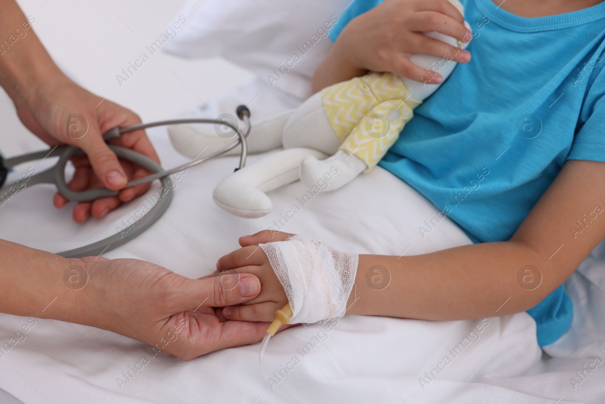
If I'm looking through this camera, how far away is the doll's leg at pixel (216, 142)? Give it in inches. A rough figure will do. Around 21 in.
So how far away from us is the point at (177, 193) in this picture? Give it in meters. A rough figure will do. Estimated at 0.48 m.
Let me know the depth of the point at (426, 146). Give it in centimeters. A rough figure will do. Maybe 47 cm.
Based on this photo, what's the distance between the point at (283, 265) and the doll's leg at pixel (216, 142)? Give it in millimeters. Straight line: 196 mm.
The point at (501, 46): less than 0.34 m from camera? no
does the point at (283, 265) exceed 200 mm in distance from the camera yes
